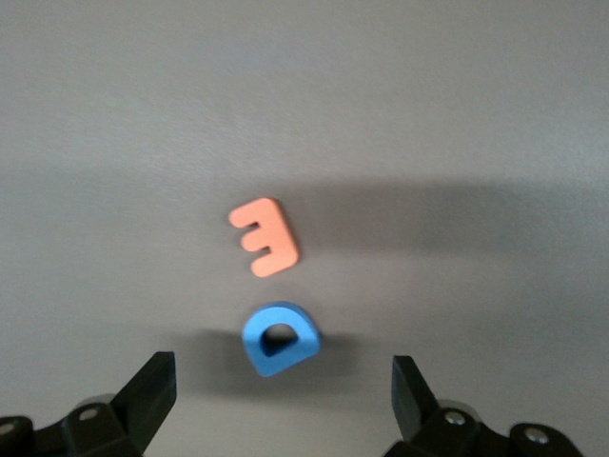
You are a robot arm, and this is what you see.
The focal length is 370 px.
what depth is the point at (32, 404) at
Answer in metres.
0.185 m

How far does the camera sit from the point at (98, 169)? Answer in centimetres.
16.7 cm

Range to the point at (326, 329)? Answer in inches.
6.7 in

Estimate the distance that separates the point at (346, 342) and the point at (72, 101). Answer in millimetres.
165 mm

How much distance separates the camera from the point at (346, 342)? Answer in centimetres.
17.1 cm

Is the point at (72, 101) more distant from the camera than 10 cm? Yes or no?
yes

